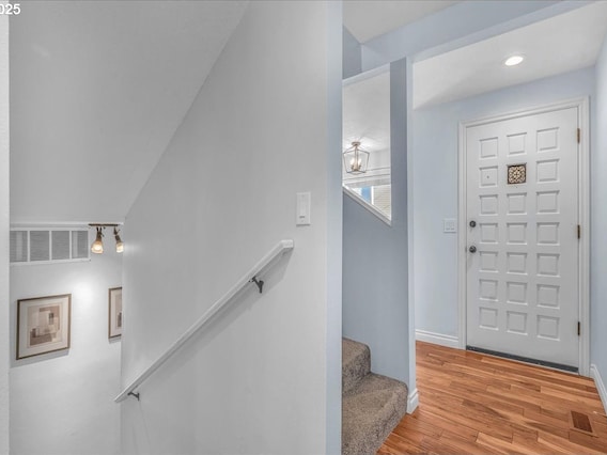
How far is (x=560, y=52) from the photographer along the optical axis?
2301 mm

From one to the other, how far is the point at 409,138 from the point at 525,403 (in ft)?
6.50

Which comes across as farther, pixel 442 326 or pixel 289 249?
pixel 442 326

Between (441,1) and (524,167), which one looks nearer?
(441,1)

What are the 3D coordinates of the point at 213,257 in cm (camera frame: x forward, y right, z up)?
(171, -49, -17)

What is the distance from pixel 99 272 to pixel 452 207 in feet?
13.2

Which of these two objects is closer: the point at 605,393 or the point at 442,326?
the point at 605,393

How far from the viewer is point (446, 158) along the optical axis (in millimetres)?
3149

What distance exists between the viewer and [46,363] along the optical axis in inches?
133

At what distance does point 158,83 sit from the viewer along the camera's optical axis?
1739 mm

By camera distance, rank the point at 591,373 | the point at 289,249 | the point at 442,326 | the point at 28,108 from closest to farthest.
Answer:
the point at 289,249, the point at 28,108, the point at 591,373, the point at 442,326

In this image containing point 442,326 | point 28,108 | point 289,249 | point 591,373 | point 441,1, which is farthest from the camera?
point 442,326

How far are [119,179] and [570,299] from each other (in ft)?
12.1

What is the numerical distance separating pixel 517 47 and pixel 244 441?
10.2ft

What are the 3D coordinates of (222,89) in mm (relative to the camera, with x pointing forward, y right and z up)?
(1675, -429, 741)

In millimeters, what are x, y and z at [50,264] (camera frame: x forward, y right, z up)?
(3391, -2685, -392)

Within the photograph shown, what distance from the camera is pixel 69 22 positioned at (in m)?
1.41

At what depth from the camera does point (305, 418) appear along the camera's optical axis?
1.23 metres

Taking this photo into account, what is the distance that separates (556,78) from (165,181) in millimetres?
3311

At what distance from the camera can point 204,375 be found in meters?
1.74

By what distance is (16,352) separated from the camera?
319 centimetres

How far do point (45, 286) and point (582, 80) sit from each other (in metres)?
5.44

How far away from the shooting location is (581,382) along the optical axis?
234 cm
